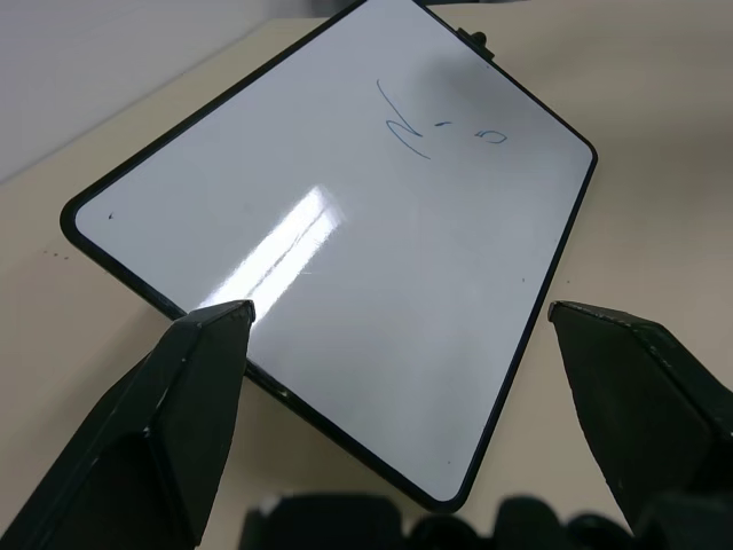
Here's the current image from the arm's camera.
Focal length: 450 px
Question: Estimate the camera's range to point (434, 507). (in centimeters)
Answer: 17.6

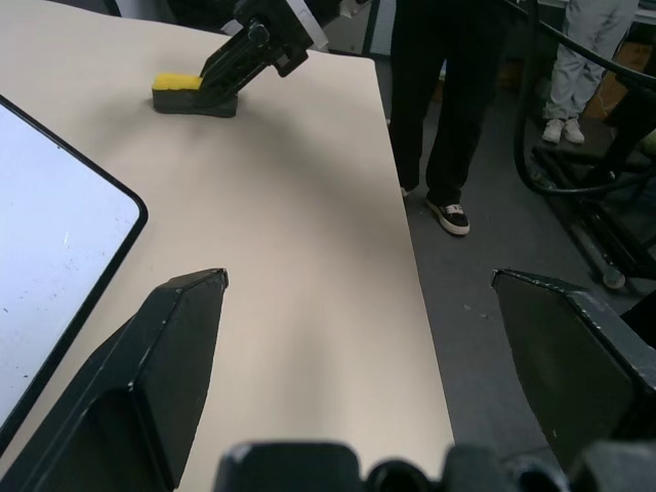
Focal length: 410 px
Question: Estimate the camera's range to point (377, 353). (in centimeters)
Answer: 21.1

